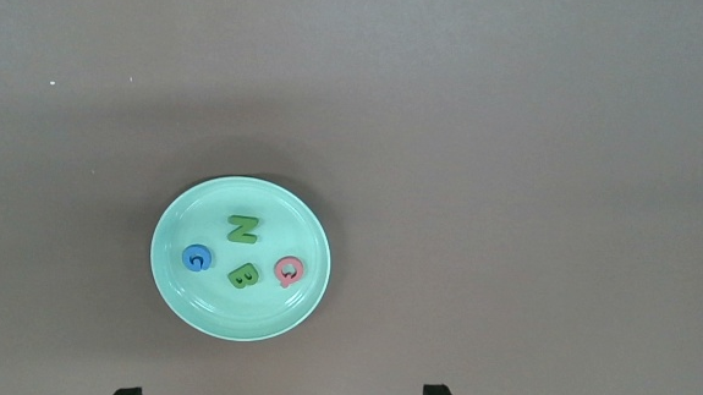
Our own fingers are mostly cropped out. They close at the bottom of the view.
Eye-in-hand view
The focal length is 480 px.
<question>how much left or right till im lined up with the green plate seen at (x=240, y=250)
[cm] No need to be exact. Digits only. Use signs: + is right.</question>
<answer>-7</answer>
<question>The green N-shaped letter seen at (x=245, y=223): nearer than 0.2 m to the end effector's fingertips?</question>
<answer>No.</answer>
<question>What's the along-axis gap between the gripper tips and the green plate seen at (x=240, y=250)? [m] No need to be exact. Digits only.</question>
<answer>0.38</answer>
